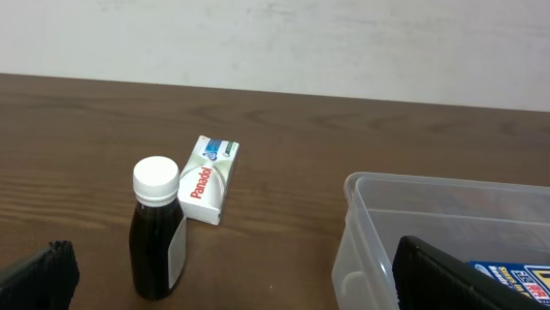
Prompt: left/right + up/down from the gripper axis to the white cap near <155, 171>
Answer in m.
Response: Left by 0.046 metres and down by 0.044 metres

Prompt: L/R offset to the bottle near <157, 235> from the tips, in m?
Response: Left by 0.046 metres

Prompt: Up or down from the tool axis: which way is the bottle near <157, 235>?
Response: Down

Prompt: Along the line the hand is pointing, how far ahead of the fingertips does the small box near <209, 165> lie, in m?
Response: 0.245 metres

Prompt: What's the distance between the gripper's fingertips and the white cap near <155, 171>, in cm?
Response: 13.2 centimetres

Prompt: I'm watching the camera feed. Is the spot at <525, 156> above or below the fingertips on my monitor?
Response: Above

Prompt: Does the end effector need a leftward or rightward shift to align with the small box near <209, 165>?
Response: Left

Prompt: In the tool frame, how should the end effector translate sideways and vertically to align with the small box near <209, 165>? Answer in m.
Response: Left by 0.019 metres and down by 0.117 metres

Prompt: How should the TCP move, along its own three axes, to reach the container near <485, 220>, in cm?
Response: Right by 20.7 centimetres, down by 10.5 centimetres and forward by 13.9 centimetres

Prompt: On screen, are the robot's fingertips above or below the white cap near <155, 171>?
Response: Below

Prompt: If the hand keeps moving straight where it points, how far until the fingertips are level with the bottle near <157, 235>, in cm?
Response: 10.1 centimetres

